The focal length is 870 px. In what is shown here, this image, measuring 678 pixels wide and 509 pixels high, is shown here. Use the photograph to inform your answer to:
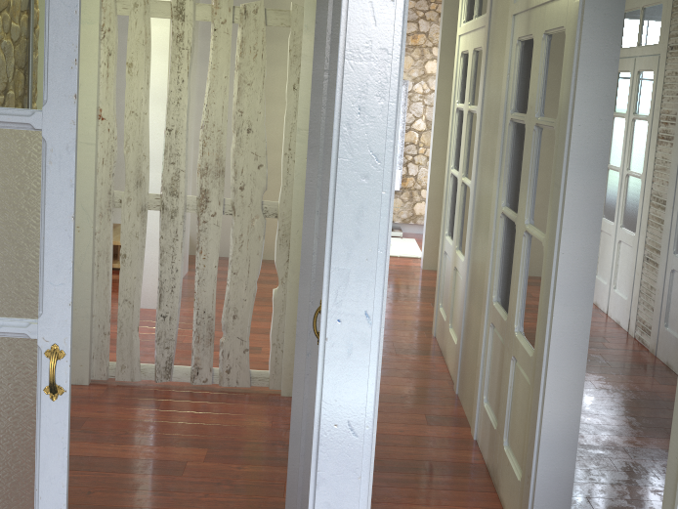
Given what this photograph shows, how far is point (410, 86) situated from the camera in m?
9.97

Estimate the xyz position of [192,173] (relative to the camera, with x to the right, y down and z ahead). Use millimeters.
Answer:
(-1371, -764, 8131)

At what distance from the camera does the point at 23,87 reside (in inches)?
67.8

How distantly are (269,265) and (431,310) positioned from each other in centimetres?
188

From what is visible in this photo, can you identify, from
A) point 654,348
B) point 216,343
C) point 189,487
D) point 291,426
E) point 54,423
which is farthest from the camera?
point 654,348

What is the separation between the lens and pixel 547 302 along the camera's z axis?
3.08 m

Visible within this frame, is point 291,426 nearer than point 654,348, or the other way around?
point 291,426

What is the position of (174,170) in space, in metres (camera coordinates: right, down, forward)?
(-0.87, -0.45, 4.60)

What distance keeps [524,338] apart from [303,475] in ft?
3.46

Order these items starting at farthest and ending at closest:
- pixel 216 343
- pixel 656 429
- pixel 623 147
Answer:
1. pixel 623 147
2. pixel 216 343
3. pixel 656 429

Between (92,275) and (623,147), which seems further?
(623,147)

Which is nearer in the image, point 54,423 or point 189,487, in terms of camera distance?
point 54,423

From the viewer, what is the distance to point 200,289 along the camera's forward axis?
15.5 ft

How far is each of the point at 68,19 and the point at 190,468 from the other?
8.52 feet

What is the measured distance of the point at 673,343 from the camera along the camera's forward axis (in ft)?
18.6

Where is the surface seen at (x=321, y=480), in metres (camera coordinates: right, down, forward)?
(-0.04, 0.47, 1.86)

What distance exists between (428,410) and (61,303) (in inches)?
126

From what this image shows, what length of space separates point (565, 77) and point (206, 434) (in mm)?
2408

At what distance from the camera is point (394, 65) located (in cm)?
170

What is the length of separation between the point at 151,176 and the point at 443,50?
3184mm

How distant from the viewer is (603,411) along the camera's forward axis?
4.86 metres

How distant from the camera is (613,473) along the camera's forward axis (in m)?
4.08

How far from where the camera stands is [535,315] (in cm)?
688
